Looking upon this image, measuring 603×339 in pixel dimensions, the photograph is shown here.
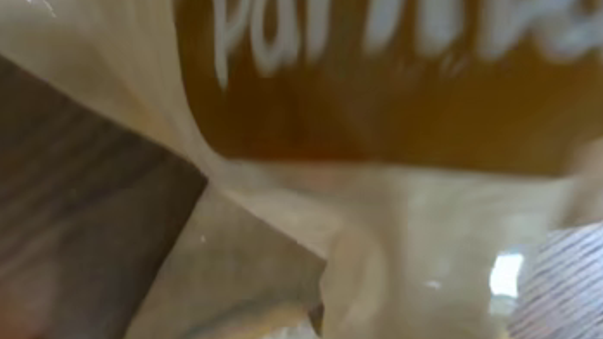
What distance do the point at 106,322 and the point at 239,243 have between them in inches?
1.76

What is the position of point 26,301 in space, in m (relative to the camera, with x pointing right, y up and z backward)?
(-0.070, -0.034, -0.142)

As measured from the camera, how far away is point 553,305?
147mm

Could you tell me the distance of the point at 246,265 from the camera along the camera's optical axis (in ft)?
0.421

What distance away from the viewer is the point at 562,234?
5.55 inches

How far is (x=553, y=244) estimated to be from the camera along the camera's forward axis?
0.466 feet

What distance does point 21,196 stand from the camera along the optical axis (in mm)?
133

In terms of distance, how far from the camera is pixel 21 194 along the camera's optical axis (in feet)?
0.437

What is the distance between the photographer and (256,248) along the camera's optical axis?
0.424 ft

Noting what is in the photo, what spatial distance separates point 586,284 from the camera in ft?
0.477

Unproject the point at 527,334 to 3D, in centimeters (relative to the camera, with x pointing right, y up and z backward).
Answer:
(6.0, -4.4, -15.0)

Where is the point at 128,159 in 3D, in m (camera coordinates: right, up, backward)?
(-0.041, 0.002, -0.131)

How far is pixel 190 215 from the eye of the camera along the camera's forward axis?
0.136 metres
